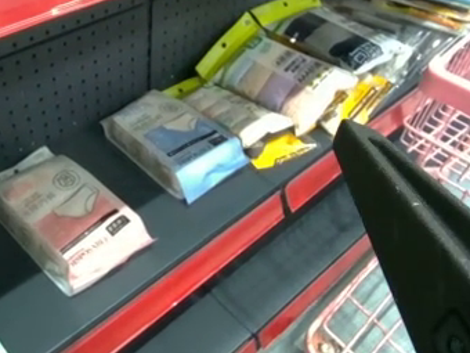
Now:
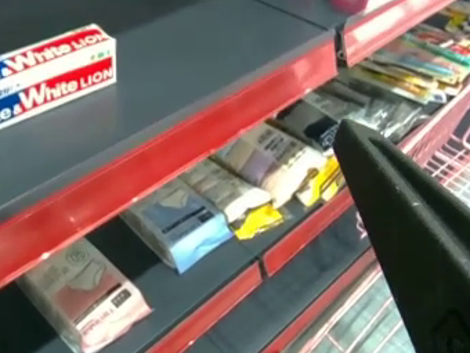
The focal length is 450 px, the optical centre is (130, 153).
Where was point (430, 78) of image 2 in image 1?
[465, 11]
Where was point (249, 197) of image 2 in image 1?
[268, 121]
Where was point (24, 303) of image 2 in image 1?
[0, 233]
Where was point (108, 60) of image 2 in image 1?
out of view
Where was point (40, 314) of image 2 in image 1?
[19, 246]
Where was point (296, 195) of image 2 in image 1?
[321, 124]
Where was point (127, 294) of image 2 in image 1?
[125, 220]
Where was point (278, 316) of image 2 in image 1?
[294, 278]
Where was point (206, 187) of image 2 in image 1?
[218, 112]
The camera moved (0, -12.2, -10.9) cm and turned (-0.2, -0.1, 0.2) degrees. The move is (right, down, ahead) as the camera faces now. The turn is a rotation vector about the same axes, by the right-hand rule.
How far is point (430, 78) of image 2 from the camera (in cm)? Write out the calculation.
In image 1: (465, 11)
Lens distortion: small
With the camera's turn undone = (465, 11) rotated by (0.2, 0.1, -0.2) degrees = (466, 8)
Disparity in y = 8 - 78 = -70 px
Pixels from centre = 8 - 153 = -145 px
Depth = (focal length * move down - pixels from centre * move ahead) / disparity = (450 * (-12.2) - (-145) * (-10.9)) / (-70) = (-5490 - 1580.5) / (-70) = -7070.5 / (-70) = 101.0 cm
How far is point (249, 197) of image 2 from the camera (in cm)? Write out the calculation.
In image 1: (268, 121)
Lens distortion: small
With the camera's turn undone = (268, 121) rotated by (0.2, 0.1, -0.2) degrees = (269, 119)
Disparity in y = 119 - 197 = -78 px
Pixels from centre = 119 - 153 = -34 px
Depth = (focal length * move down - pixels from centre * move ahead) / disparity = (450 * (-12.2) - (-34) * (-10.9)) / (-78) = (-5490 - 370.6) / (-78) = -5860.6 / (-78) = 75.1 cm
